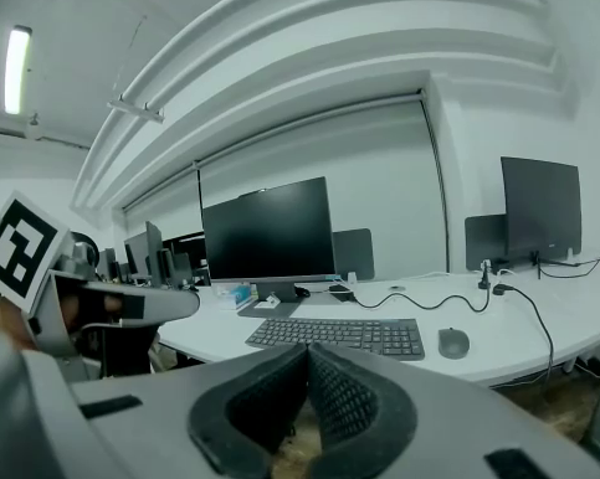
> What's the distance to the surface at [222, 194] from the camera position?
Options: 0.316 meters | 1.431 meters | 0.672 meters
1.431 meters
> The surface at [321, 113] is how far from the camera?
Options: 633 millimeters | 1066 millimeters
1066 millimeters
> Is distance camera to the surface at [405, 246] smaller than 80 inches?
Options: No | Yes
Yes
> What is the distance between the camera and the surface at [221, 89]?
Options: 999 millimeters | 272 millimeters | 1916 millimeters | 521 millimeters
999 millimeters
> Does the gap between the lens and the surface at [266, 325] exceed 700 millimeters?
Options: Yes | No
No
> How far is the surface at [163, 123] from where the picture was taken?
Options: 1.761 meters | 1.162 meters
1.162 meters
